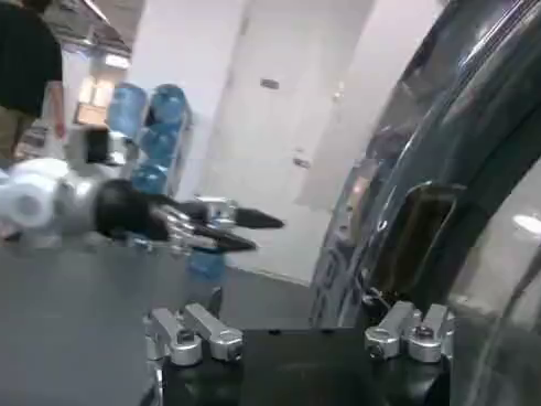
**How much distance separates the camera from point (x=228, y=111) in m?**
3.26 metres

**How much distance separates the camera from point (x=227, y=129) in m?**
3.28 metres

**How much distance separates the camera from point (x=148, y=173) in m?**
2.77 metres

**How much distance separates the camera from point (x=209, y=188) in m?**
3.29 metres

